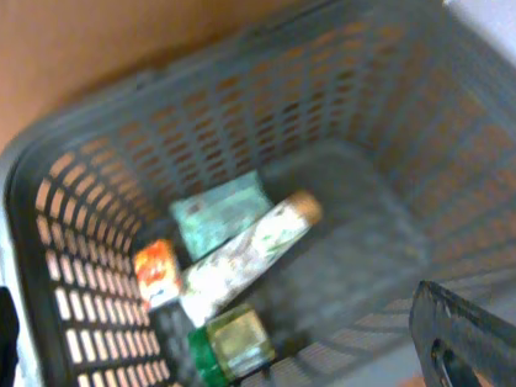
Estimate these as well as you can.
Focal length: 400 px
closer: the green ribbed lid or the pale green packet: The green ribbed lid.
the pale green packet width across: 0.068 m.
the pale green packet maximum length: 0.124 m.
